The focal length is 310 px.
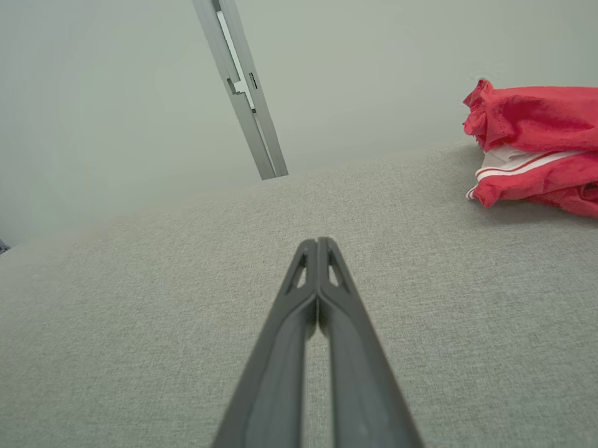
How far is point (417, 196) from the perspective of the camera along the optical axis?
0.334m

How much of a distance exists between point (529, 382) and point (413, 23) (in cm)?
67.3

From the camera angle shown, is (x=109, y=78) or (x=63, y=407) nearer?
(x=63, y=407)

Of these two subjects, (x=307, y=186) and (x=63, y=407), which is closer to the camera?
(x=63, y=407)

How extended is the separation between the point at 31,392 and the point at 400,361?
0.307m

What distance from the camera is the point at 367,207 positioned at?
1.113 feet

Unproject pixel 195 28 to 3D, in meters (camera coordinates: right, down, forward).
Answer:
(-0.220, -0.419, 0.654)

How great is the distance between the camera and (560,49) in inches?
23.76

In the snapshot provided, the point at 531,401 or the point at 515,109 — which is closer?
the point at 531,401

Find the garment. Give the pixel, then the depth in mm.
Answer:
[587, 155], 225 mm

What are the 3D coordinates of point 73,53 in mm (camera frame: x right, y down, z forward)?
(-523, -395, 703)

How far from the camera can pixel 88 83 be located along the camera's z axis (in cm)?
73.9

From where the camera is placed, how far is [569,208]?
24.0 centimetres

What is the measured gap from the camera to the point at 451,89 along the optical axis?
2.197 ft

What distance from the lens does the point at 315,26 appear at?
0.629m

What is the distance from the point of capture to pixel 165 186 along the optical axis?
0.883 metres

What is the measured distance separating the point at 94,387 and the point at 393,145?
720mm

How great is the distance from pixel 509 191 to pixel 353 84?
1.735 feet
